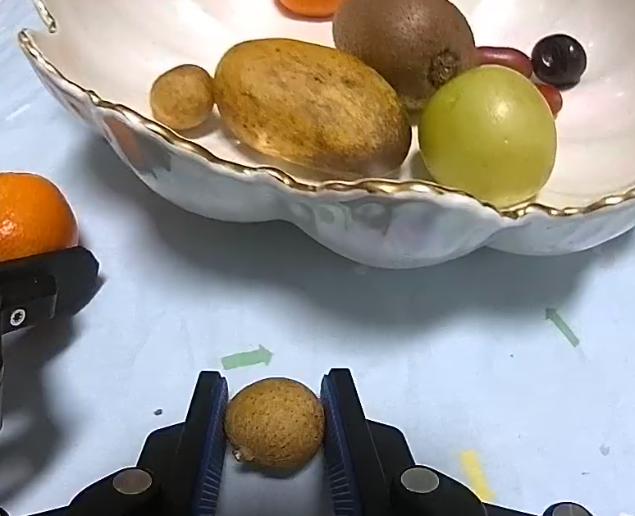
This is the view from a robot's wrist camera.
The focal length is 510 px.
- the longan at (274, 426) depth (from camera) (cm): 10.7
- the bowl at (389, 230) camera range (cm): 10.4
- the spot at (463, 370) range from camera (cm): 14.2
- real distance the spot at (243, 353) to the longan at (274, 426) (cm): 3.8
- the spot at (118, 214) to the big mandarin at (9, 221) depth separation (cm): 5.0
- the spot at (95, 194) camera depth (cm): 17.8
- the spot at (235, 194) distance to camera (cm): 11.5
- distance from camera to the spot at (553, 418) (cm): 13.2
